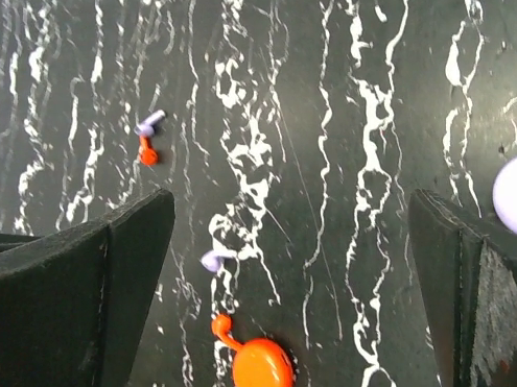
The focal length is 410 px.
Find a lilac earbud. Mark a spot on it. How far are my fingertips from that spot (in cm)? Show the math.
Where the fingertips would meet: at (290, 196), depth ≈ 14.9 cm
Lilac earbud: at (143, 129), depth ≈ 38.1 cm
Forward = object depth − fingertip depth = 38.1 − 14.9 = 23.2 cm
Right of the fingertips ≈ -15.0 cm
Down from the fingertips ≈ -3.5 cm
Straight-line distance = √(forward² + right² + down²) = √(23.2² + (-15.0)² + (-3.5)²) = 27.8 cm
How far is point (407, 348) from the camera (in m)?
0.268
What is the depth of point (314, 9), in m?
0.310
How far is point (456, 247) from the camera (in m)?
0.103
